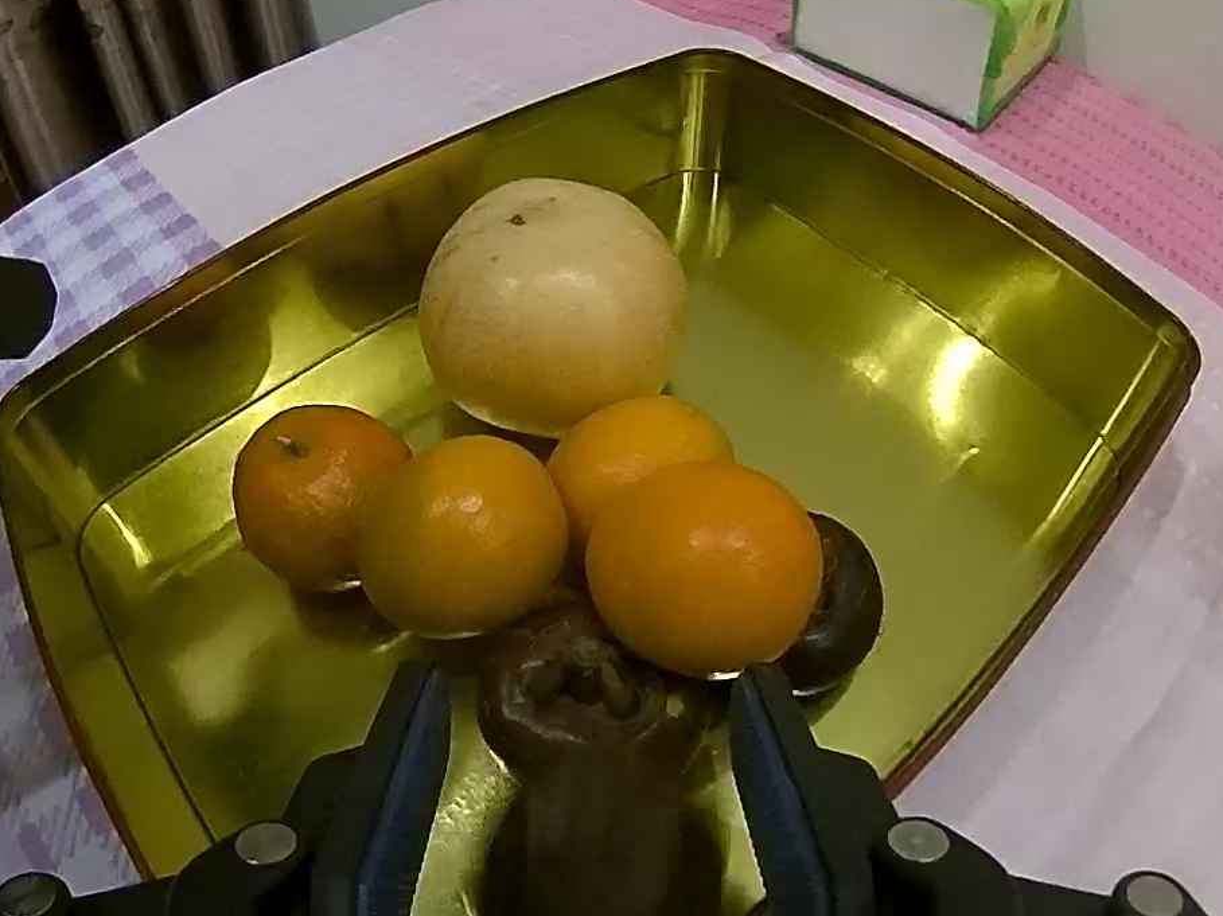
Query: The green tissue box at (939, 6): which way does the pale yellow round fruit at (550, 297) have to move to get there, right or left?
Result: right
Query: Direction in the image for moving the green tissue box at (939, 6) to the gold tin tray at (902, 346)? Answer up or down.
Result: down
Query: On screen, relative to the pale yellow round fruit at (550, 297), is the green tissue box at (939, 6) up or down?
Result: up
